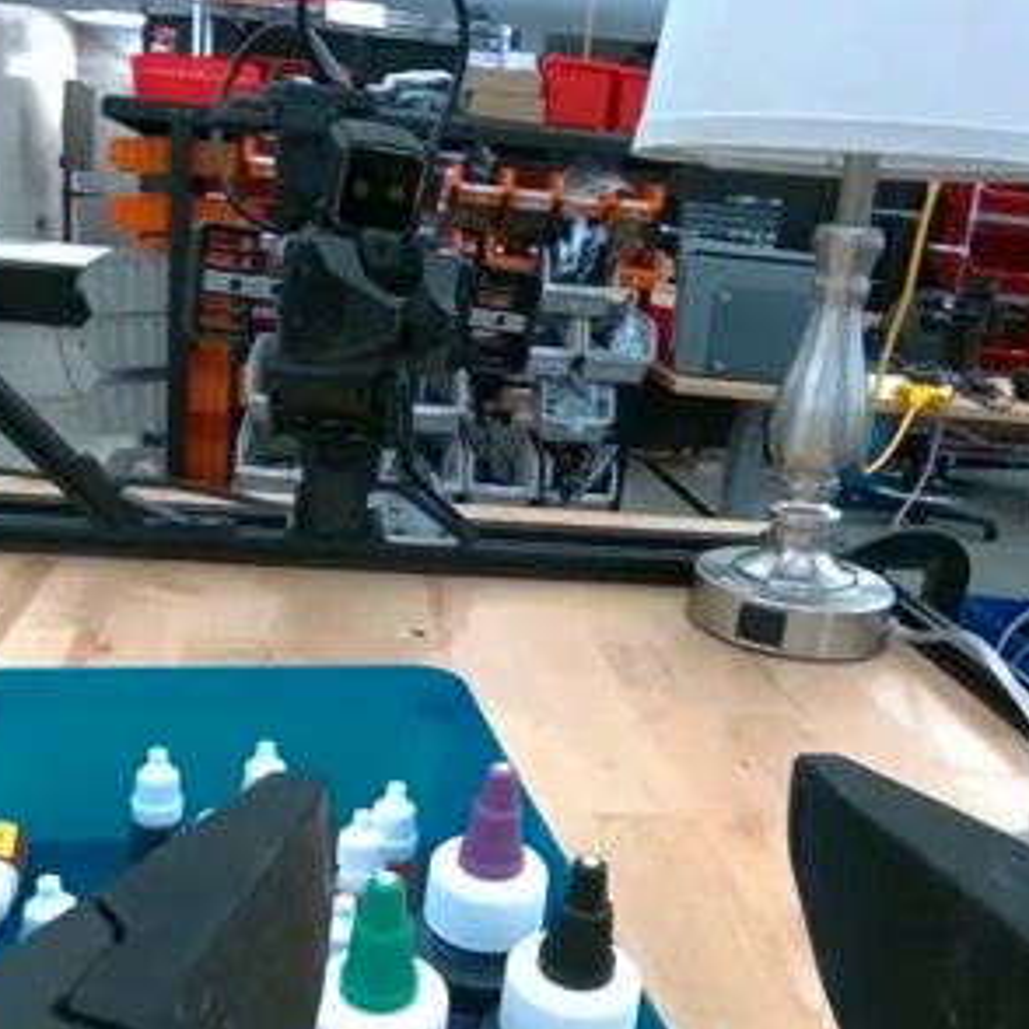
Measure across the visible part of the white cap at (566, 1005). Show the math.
True span ~ 2.6 cm
Endpoints: (501, 994), (635, 1018)
Span in pixels = sqrt((635 - 501)**2 + (1018 - 994)**2) = 136 px
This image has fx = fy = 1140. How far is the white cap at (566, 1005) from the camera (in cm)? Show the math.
Distance from the camera = focal length * true span / span in pixels = 1140 * 2.6 / 136 = 21.8 cm
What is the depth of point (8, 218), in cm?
448.4
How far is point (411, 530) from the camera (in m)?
0.793
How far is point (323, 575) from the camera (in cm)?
74.9
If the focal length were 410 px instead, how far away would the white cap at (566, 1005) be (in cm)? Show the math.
Distance from the camera = focal length * true span / span in pixels = 410 * 2.6 / 136 = 7.8 cm
